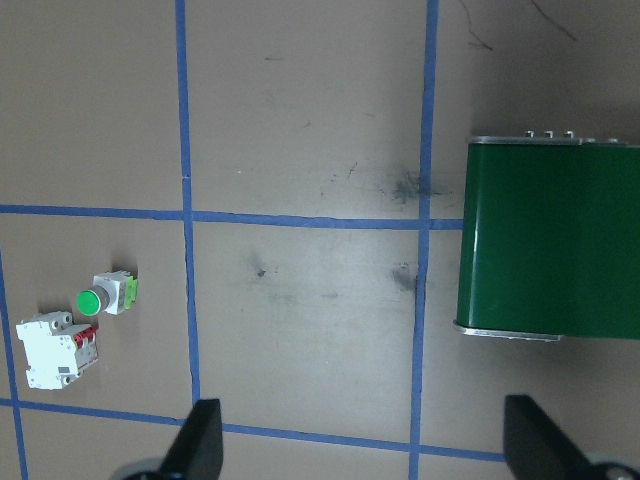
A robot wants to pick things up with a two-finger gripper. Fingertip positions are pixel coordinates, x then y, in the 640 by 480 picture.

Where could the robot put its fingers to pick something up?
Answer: [[61, 307], [78, 381]]

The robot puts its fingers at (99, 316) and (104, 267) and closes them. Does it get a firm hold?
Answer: Yes

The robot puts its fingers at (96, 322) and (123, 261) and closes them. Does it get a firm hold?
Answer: Yes

